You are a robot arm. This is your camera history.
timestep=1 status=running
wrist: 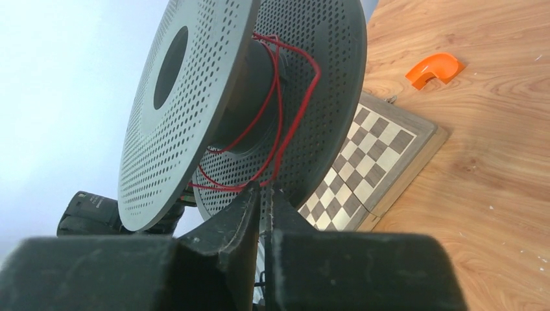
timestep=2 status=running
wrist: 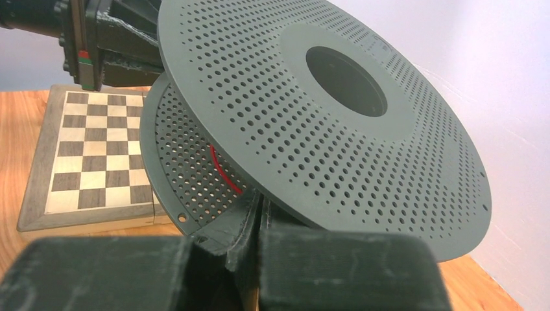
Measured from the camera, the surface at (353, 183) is 10.1 cm away.
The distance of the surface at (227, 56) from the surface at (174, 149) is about 6.7 cm.
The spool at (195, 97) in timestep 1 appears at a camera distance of 11.6 cm.
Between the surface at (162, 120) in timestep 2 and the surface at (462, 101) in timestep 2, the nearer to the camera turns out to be the surface at (162, 120) in timestep 2.
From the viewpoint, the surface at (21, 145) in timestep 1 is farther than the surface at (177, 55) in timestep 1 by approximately 37.5 cm.
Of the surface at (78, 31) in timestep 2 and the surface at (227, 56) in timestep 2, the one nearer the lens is the surface at (227, 56) in timestep 2.
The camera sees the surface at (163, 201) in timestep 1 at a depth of 11.7 cm.
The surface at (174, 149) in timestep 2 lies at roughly 15.2 cm from the camera.
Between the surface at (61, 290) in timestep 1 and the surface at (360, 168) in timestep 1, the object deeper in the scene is the surface at (360, 168) in timestep 1.
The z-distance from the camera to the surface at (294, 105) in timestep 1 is 16.1 cm.
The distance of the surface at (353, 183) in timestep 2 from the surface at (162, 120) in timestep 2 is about 11.1 cm.
